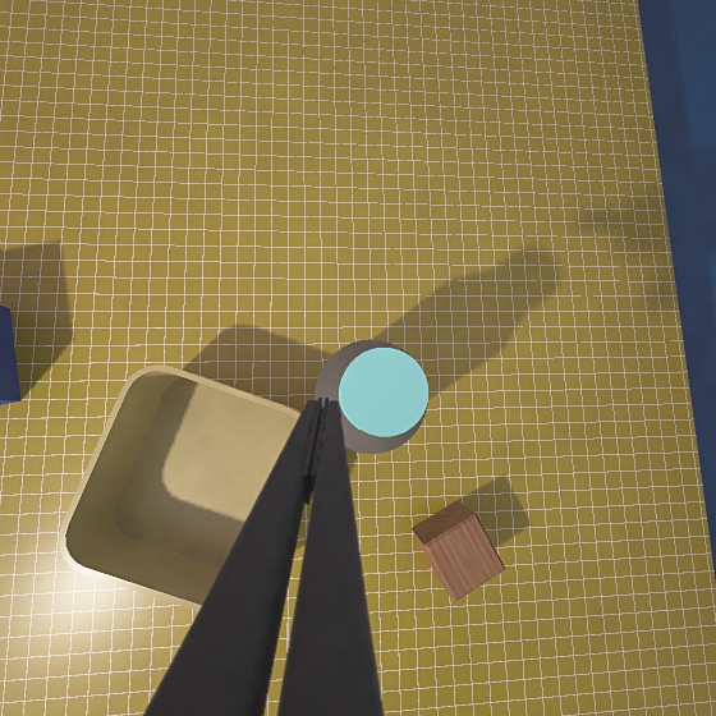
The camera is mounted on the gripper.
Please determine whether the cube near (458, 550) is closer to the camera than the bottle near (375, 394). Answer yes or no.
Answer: No.
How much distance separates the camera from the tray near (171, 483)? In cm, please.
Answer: 23 cm from the camera.
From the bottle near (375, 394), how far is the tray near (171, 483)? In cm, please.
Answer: 16 cm
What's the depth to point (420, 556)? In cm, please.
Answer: It's roughly 24 cm from the lens.
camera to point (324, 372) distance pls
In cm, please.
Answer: 16 cm from the camera.
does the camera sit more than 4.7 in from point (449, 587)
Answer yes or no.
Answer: Yes.
